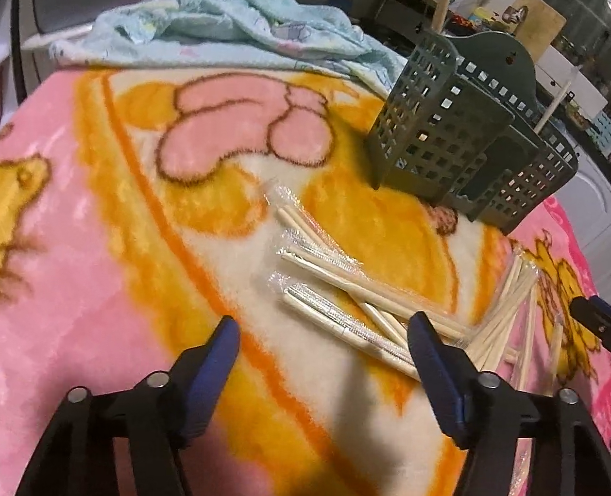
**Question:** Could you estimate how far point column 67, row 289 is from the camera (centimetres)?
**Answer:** Looking through the camera, point column 67, row 289 is about 10.6cm away.

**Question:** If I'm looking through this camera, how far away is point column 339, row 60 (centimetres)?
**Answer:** From where the picture was taken, point column 339, row 60 is about 33.1cm away.

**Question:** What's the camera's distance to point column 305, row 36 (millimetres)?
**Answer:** From where the picture was taken, point column 305, row 36 is about 309mm away.

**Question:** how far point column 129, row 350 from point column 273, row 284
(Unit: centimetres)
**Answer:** The distance from point column 129, row 350 to point column 273, row 284 is 7.6cm.

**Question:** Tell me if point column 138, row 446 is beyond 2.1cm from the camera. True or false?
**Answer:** true

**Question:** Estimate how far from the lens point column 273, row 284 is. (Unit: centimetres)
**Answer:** Along the camera's viewing axis, point column 273, row 284 is 14.7cm out.

